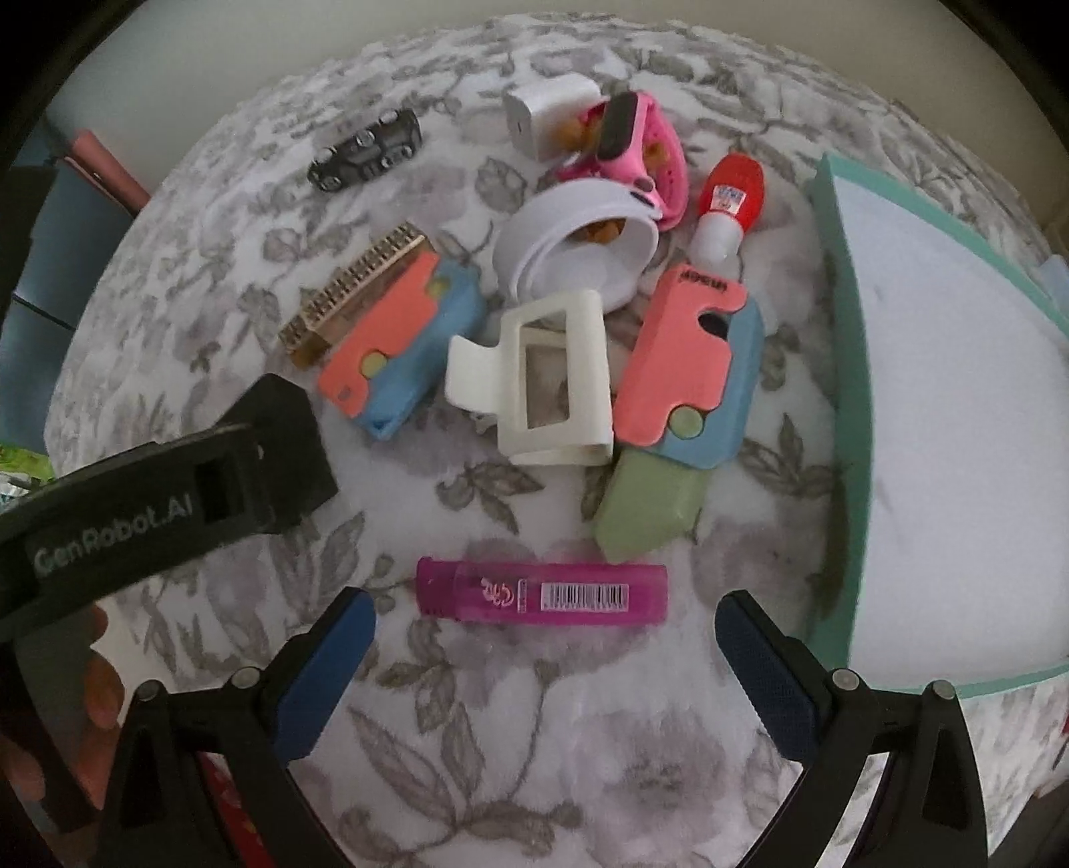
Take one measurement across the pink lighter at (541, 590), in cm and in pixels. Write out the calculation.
Real size: about 1.9 cm
Opposite edges: (540, 624), (542, 563)
Size in pixels = sqrt((542 - 540)^2 + (624 - 563)^2) = 61 px
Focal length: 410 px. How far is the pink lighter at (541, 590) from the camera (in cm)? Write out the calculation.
Depth = focal length * real size / size in pixels = 410 * 1.9 / 61 = 12.8 cm
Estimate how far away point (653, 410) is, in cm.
11.8
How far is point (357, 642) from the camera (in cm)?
9.1
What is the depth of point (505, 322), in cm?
12.9
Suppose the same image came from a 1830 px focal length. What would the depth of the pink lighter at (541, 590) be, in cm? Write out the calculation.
Depth = focal length * real size / size in pixels = 1830 * 1.9 / 61 = 57.0 cm
